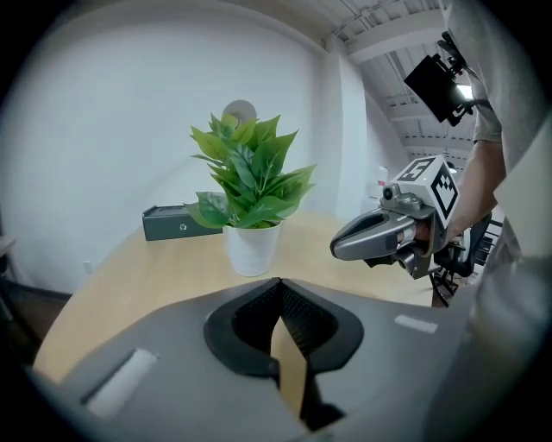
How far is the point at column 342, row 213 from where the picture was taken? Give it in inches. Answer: Maybe 45.3 inches.
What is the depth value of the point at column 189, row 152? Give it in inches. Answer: The camera is 25.3 inches from the point at column 189, row 152.
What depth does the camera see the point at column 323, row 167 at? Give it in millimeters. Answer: 1149 millimeters.
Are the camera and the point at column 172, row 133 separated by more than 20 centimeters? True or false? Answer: true
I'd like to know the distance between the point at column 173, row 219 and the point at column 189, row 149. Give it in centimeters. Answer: ~58.2 centimeters
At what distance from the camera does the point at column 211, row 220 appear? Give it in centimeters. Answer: 17.4 centimeters, roughly.
